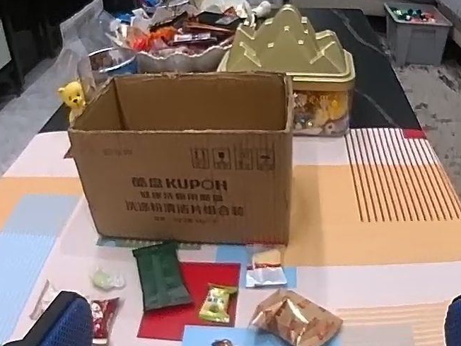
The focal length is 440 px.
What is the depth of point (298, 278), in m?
0.463
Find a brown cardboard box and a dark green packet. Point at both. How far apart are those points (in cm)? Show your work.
Brown cardboard box: at (174, 155), depth: about 43.2 cm
Dark green packet: at (158, 270), depth: about 46.5 cm
Gap in the image plane: about 13.0 cm
Depth gap = 46.5 - 43.2 = 3.3 cm
Total distance = sqrt(gap in the image plane^2 + depth gap^2) = sqrt(13.0^2 + 3.3^2) = 13.4 cm
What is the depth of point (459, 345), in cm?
9.9
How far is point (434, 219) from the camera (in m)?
0.531
